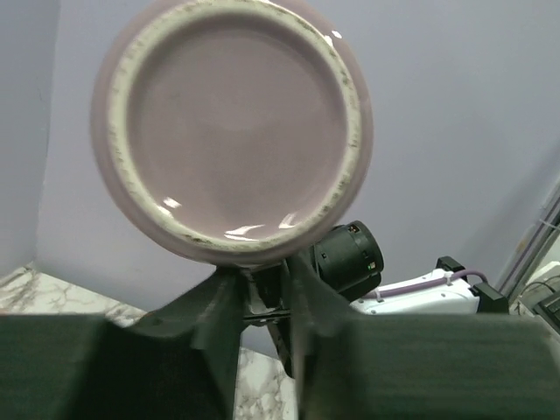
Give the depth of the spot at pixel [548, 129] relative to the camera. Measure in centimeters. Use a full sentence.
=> The photo places the spot at pixel [548, 129] at a depth of 63.5 centimeters.
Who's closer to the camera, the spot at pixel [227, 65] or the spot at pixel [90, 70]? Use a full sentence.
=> Looking at the spot at pixel [227, 65] and the spot at pixel [90, 70], what sits nearer the lens is the spot at pixel [227, 65].
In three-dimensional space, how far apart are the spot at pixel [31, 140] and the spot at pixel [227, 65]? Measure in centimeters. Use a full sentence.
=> The direct distance between the spot at pixel [31, 140] and the spot at pixel [227, 65] works out to 78.5 centimeters.
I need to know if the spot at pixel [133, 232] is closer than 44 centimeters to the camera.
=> No.
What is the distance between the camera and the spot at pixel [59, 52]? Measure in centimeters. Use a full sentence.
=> Judging by eye, the spot at pixel [59, 52] is 67.7 centimeters from the camera.
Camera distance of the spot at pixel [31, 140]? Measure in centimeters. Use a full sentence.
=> From the viewpoint of this photo, the spot at pixel [31, 140] is 70.0 centimeters away.
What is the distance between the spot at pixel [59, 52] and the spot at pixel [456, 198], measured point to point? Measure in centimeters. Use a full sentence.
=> The estimated distance from the spot at pixel [456, 198] to the spot at pixel [59, 52] is 84.9 centimeters.
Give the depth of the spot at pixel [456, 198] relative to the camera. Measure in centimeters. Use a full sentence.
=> Measured from the camera, the spot at pixel [456, 198] is 69.2 centimeters away.
